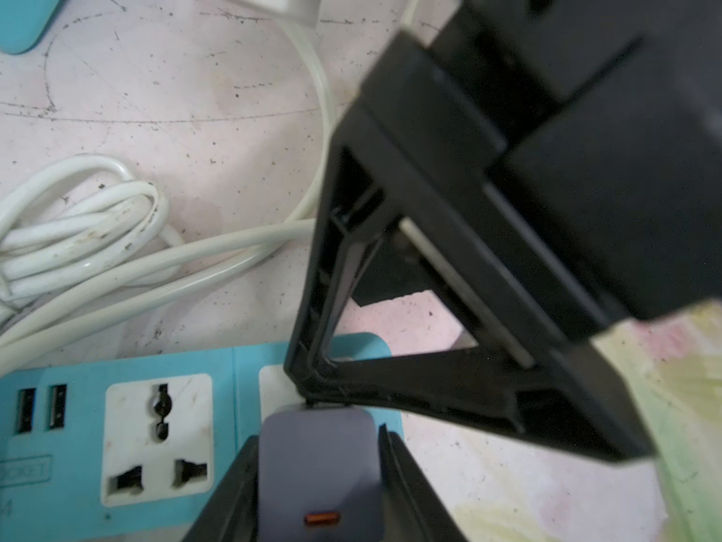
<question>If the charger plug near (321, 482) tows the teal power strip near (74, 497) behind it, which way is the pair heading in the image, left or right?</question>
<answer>right</answer>
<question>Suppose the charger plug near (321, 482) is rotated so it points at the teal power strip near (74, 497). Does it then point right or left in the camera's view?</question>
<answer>left</answer>
